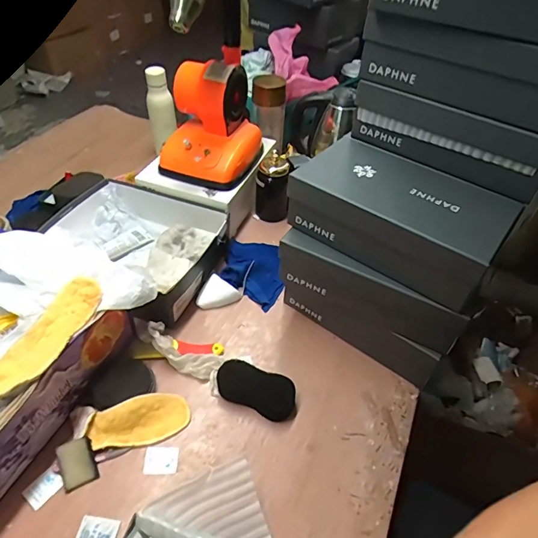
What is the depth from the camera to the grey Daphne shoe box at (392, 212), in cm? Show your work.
Edge pixels: (292, 171), (487, 269)
Physical span across the view ≈ 33.0 cm
Span in the image = √((487 - 292)² + (269 - 171)²) = 218 px
Focal length ≈ 420 px
Distance = focal length × physical span / span in the image = 420 × 33.0 / 218 = 63.6 cm
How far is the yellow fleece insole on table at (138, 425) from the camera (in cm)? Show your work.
Edge pixels: (88, 438), (188, 405)
Physical span across the view ≈ 15.9 cm
Span in the image = √((188 - 88)² + (438 - 405)²) = 105 px
Distance = focal length × physical span / span in the image = 420 × 15.9 / 105 = 63.6 cm
